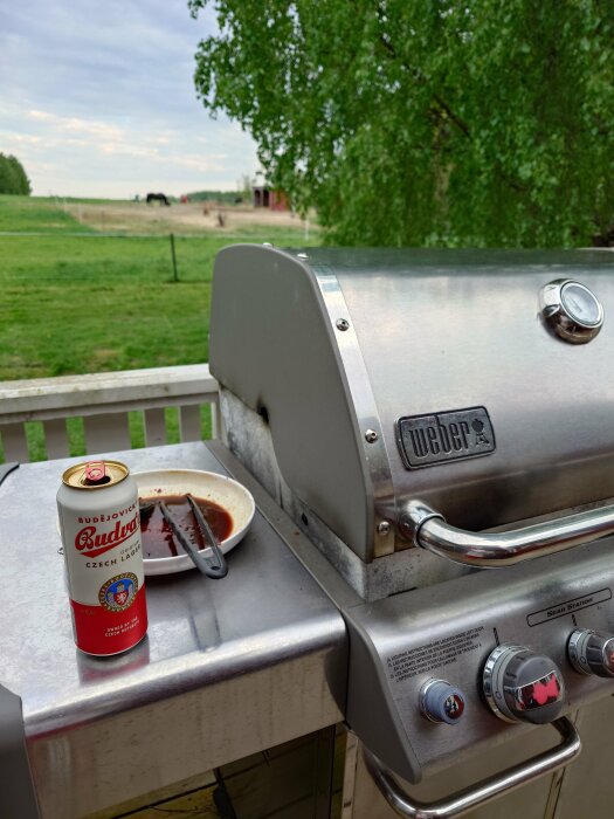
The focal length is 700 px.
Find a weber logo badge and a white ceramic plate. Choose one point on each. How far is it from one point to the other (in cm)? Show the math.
Weber logo badge: pixel (445, 436), depth ≈ 73.0 cm
White ceramic plate: pixel (205, 491), depth ≈ 92.6 cm
Gap in the image plane ≈ 28.8 cm
Depth gap = 92.6 - 73.0 = 19.6 cm
Total distance = √(gap in the image plane² + depth gap²) = √(28.8² + 19.6²) = 34.8 cm
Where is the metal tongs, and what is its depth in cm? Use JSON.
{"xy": [208, 553], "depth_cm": 76.3}
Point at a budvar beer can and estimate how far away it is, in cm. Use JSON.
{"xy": [102, 557], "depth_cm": 62.2}
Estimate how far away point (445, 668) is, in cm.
69.2
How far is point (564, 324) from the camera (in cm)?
82.5
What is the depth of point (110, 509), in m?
0.616
